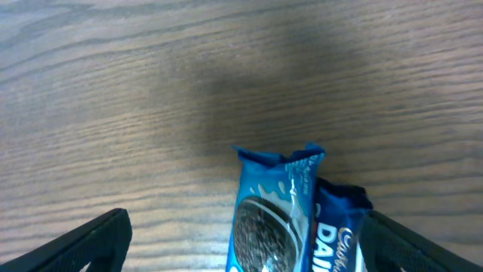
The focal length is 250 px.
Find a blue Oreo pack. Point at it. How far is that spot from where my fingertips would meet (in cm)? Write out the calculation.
Where the fingertips would meet: at (241, 223), depth ~ 9.5 cm
Blue Oreo pack: at (270, 245), depth ~ 12.3 cm
Forward = object depth - fingertip depth = 12.3 - 9.5 = 2.8 cm
Right of the fingertips ~ 1.5 cm
Down from the fingertips ~ 2.1 cm
Distance = sqrt(forward**2 + right**2 + down**2) = sqrt(2.8**2 + 1.5**2 + 2.1**2) = 3.8 cm
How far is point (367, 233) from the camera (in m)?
0.089
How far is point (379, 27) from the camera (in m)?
0.168
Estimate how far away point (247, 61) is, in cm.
18.3
